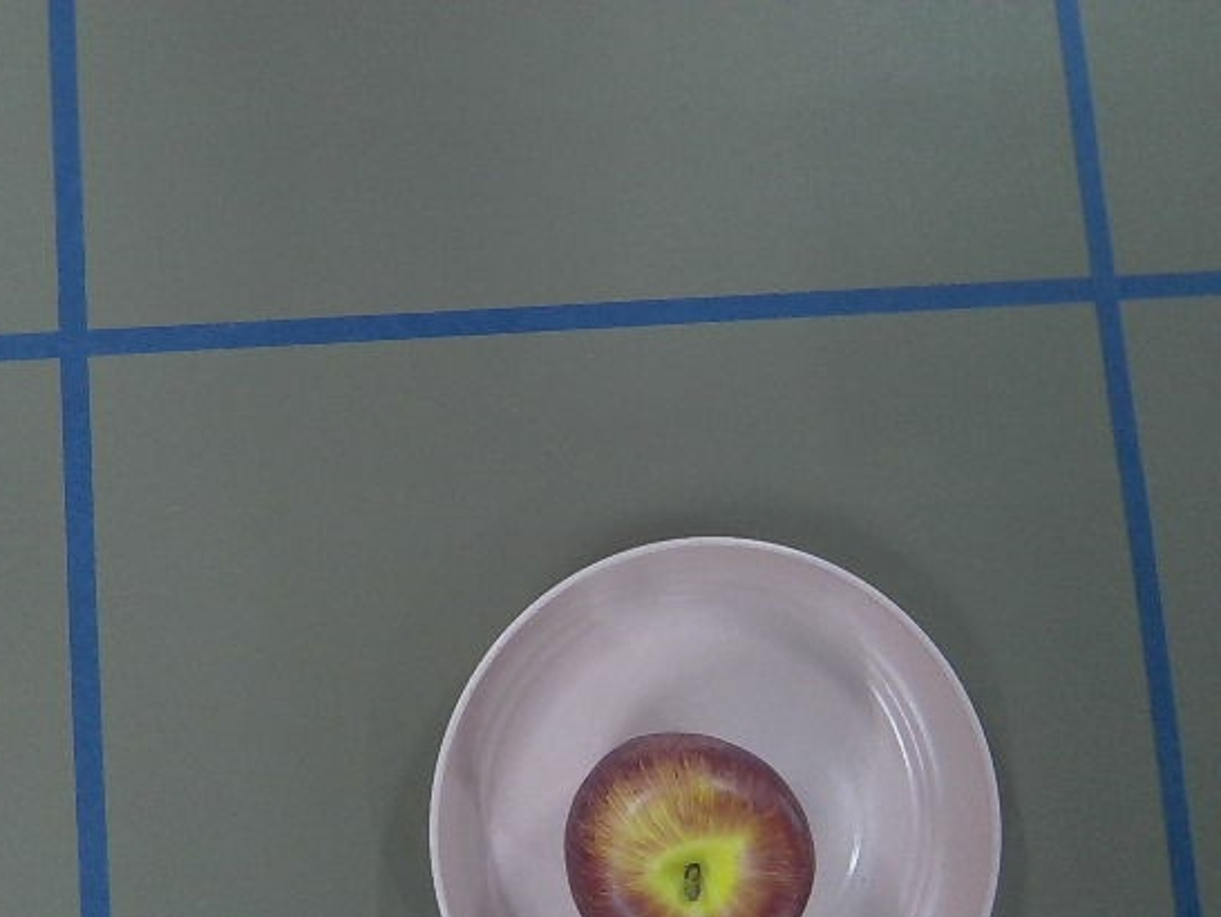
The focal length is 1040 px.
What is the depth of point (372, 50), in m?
0.410
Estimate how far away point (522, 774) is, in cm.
38.1
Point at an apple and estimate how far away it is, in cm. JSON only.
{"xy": [687, 833], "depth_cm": 31.6}
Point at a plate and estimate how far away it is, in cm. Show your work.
Position in the image: (752, 643)
Endpoints: (432, 805), (998, 805)
Apparent size = 998 - 432 = 566 px
Physical size ≈ 20.2 cm
Depth = focal length × physical size / apparent size = 1040 × 20.2 / 566 = 37.1 cm
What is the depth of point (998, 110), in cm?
42.2
